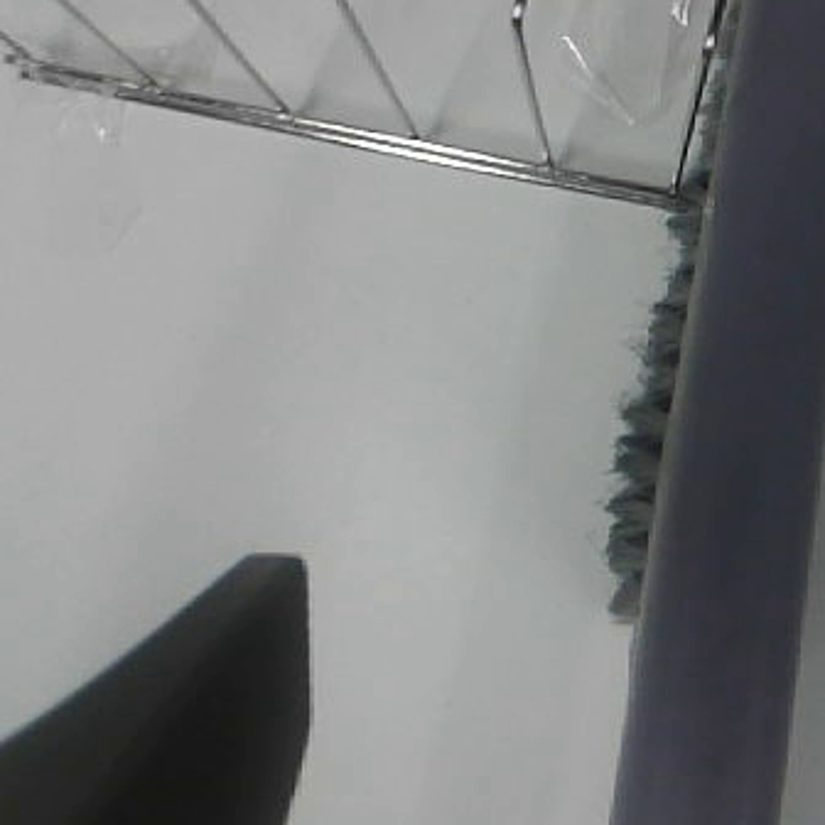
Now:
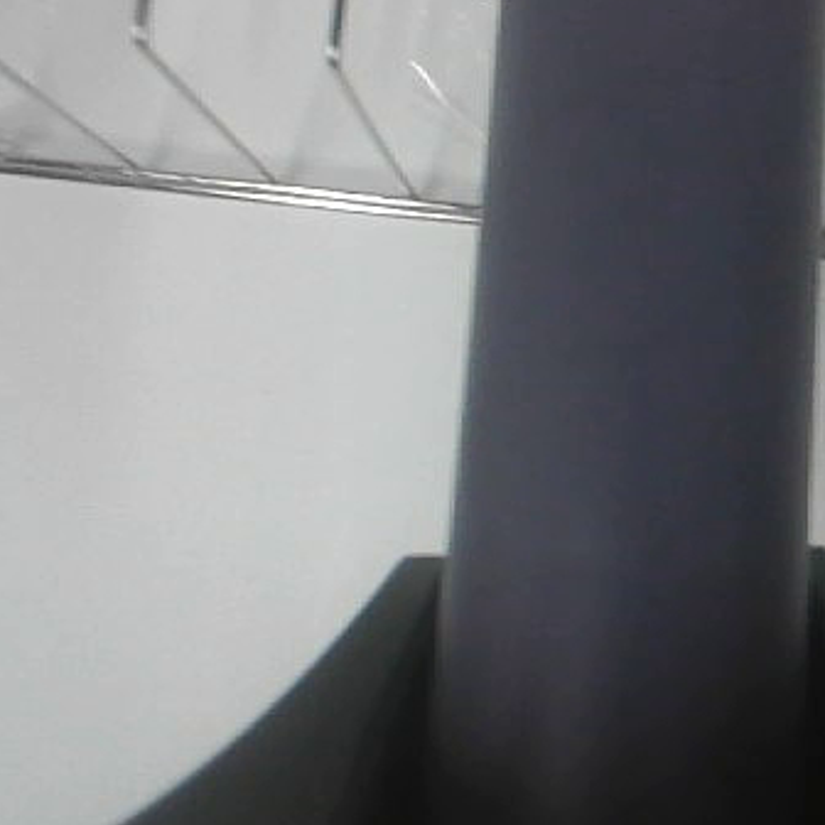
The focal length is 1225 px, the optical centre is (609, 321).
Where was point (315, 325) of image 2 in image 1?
[446, 280]
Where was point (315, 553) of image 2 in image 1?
[424, 502]
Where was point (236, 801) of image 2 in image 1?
on the gripper
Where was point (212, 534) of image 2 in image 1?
[327, 472]
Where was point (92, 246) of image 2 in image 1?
[242, 184]
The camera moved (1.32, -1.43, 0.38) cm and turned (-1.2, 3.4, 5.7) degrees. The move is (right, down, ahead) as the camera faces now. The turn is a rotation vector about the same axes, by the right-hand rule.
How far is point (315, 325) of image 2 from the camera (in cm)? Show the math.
Same point in image 1: (446, 280)
Lens distortion: small
With the camera's turn undone = (446, 280) rotated by (1.2, -3.4, -5.7) degrees = (367, 274)
Parallax in x = 367 - 315 = 52 px
Pixels from centre = 367 - 609 = -242 px
Depth = (focal length · move right - pixels from centre · move ahead) / parallax = (1225 · 1.32 - (-242) · 0.38) / 52 = (1617 - (-91.96)) / 52 = 1708.96 / 52 = 32.9 cm
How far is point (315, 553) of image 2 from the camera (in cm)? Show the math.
Same point in image 1: (424, 502)
Lens distortion: small
With the camera's turn undone = (424, 502) rotated by (1.2, -3.4, -5.7) degrees = (368, 499)
Parallax in y = 499 - 553 = -54 px
Pixels from centre = 499 - 321 = 178 px
Depth = (focal length · move down - pixels from centre · move ahead) / parallax = (1225 · (-1.43) - 178 · 0.38) / (-54) = (-1751.75 - 67.64) / (-54) = -1819.39 / (-54) = 33.7 cm
